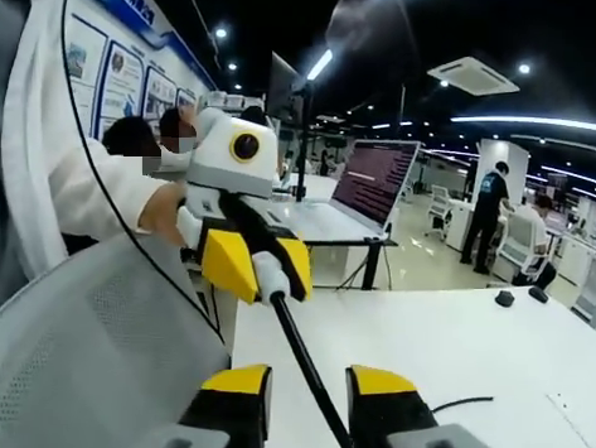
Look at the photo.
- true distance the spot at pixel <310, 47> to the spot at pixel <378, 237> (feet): 13.6
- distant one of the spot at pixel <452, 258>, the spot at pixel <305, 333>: spot at pixel <452, 258>
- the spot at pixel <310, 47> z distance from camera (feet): 11.8
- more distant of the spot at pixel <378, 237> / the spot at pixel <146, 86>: spot at pixel <146, 86>
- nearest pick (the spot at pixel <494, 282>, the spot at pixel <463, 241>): spot at pixel <494, 282>
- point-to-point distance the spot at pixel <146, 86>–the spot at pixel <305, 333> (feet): 9.5
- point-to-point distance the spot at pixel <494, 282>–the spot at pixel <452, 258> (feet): 2.9
